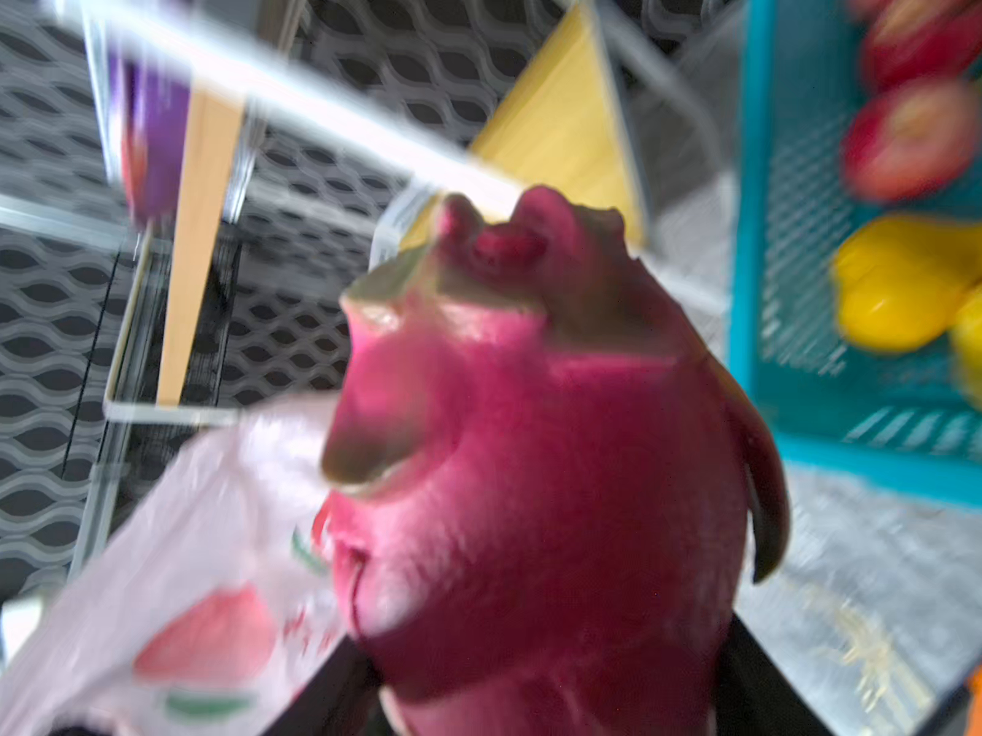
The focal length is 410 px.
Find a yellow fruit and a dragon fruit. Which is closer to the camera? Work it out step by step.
Yellow fruit: at (908, 267), depth ≈ 20.6 cm
Dragon fruit: at (503, 374), depth ≈ 6.1 cm
Depths: 6.1 < 20.6
Closer to the camera: dragon fruit
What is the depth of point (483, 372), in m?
0.062
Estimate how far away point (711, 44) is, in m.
0.387
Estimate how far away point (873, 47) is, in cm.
24.4
